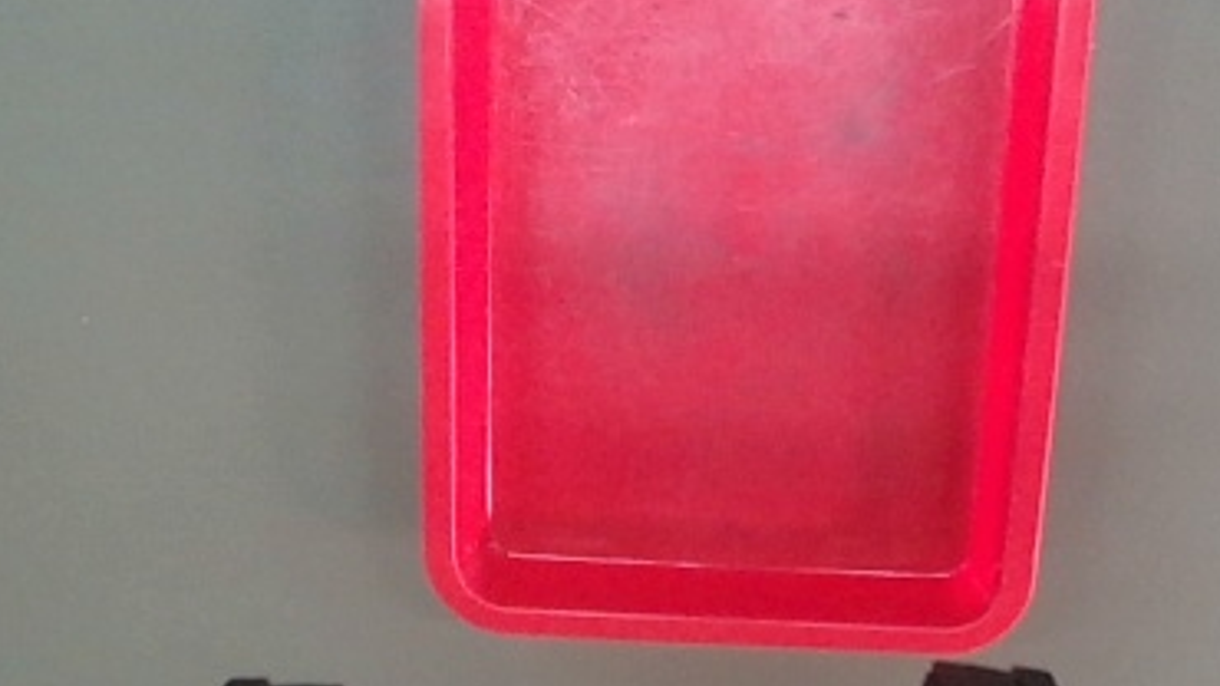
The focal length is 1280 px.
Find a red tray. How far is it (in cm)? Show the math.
Pixel: (450, 262)
Opposite edges: (422, 231), (1071, 262)
Span in the image = sqrt((1071 - 422)^2 + (262 - 231)^2) = 650 px
Real span: about 26.7 cm
Depth = focal length * real span / span in the image = 1280 * 26.7 / 650 = 52.6 cm
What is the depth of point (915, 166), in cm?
54.0
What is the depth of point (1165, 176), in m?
0.540
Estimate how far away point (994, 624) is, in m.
0.553
